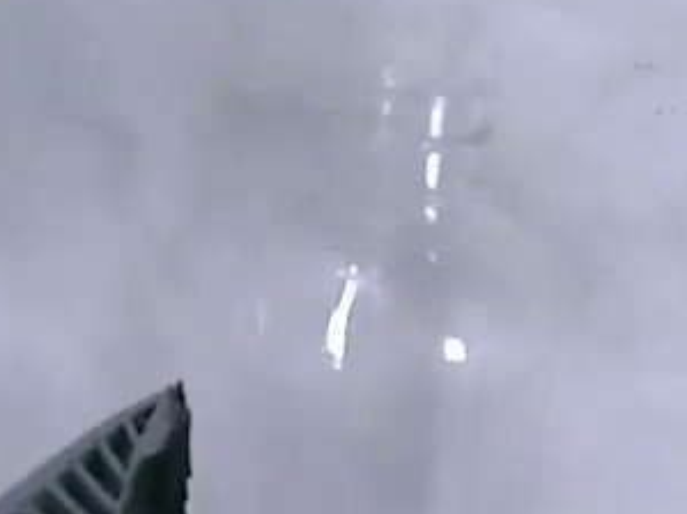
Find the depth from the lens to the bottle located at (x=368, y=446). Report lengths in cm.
15.9 centimetres
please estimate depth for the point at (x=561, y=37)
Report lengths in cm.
13.9 centimetres
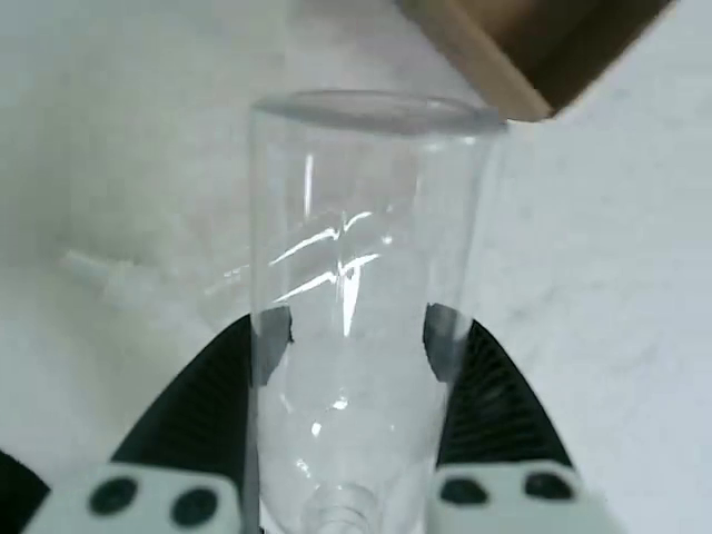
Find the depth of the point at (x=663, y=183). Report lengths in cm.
24.0 centimetres
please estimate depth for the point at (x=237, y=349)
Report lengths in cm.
10.2 centimetres
